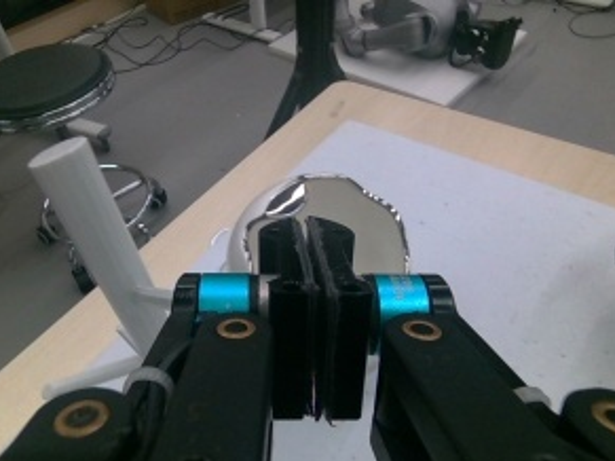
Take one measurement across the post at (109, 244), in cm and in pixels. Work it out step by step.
True size ≈ 1.9 cm
Opposite edges: (83, 259), (130, 233)
Size in the image = √((130 − 83)² + (259 − 233)²) = 54 px
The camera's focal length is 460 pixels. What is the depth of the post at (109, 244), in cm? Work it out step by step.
Depth = focal length × true size ÷ size in the image = 460 × 1.9 ÷ 54 = 16.2 cm
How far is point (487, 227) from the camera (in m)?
0.446
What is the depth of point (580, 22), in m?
1.983
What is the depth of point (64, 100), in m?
0.937
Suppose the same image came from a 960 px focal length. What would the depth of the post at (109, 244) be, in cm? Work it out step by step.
Depth = focal length × true size ÷ size in the image = 960 × 1.9 ÷ 54 = 33.8 cm
